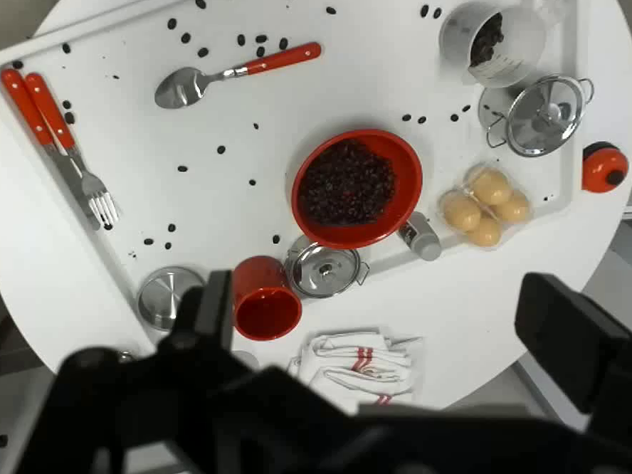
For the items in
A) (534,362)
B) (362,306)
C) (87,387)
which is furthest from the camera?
(534,362)

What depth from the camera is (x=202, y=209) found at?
0.675m

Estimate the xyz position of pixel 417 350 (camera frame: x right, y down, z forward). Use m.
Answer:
(0.175, 0.198, 0.929)

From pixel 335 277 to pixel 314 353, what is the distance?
0.165 metres

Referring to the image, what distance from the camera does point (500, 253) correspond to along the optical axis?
0.845m

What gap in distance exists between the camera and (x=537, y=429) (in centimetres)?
9.7

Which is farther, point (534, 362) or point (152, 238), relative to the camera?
point (534, 362)

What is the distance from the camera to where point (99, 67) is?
54.5 centimetres

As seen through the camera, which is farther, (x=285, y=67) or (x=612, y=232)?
(x=612, y=232)

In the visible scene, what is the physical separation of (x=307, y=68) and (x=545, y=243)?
49.2cm

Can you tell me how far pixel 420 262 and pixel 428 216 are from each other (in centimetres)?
8.6

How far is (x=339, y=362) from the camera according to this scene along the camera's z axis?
0.876m

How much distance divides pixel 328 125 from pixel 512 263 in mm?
408

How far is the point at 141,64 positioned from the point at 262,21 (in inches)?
5.51

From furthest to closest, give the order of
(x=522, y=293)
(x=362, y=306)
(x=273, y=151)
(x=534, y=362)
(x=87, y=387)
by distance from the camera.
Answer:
1. (x=534, y=362)
2. (x=362, y=306)
3. (x=273, y=151)
4. (x=522, y=293)
5. (x=87, y=387)

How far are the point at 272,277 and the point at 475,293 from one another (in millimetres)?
365

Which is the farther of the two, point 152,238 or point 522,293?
point 152,238

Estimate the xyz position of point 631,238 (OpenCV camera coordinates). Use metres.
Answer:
(0.863, 0.002, 1.509)

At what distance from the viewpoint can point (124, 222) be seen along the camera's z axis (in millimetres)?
658

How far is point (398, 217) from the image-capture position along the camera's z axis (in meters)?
0.706

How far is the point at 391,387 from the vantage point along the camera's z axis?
931 millimetres

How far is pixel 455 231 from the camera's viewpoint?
766mm

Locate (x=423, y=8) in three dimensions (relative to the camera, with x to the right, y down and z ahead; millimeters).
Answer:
(120, -259, 597)
